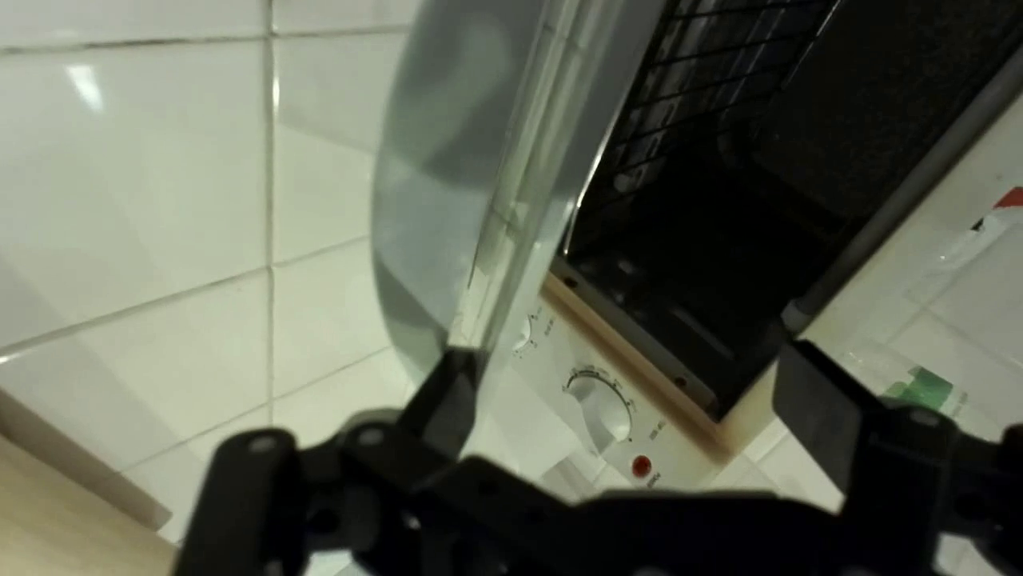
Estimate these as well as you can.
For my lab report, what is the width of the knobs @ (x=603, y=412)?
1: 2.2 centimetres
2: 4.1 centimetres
1

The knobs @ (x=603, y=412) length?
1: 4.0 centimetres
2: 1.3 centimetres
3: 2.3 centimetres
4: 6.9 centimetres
1

